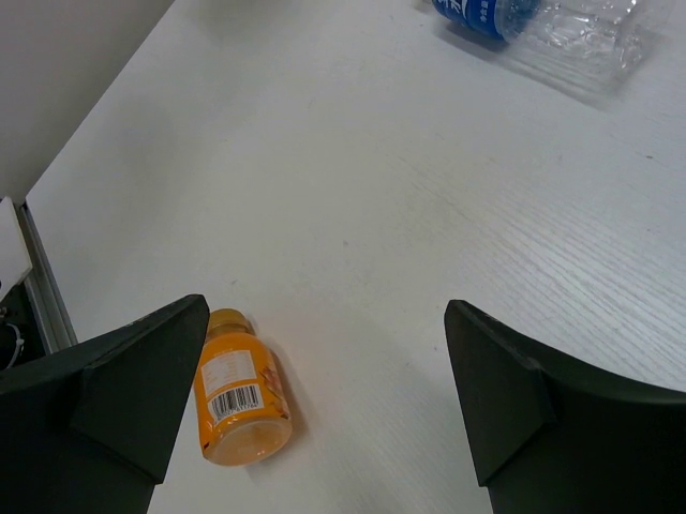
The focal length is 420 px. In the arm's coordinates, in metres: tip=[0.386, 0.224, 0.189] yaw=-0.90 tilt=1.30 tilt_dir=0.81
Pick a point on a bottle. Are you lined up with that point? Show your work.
Bottle: pixel (243, 414)
Spot straight below the gripper: (446, 370)
Offset right in the image ≈ -0.118 m
Offset up in the image ≈ -0.030 m
Image right, in the arm's axes = (cos(yaw), sin(yaw)) = (cos(-0.90), sin(-0.90)) = (0.622, -0.783)
Image up, in the arm's axes = (-sin(yaw), cos(yaw)) = (0.783, 0.622)
Move = offset right * image right + offset up * image up = -0.118 * (0.622, -0.783) + (-0.030) * (0.783, 0.622) = (-0.097, 0.074) m
New position = tip + move = (0.386, 0.224) + (-0.097, 0.074) = (0.289, 0.298) m
Distance to move = sqrt((-0.097)^2 + 0.074^2) = 0.122 m
Lined up (within 0.02 m)? 0.122 >= 0.02, so no
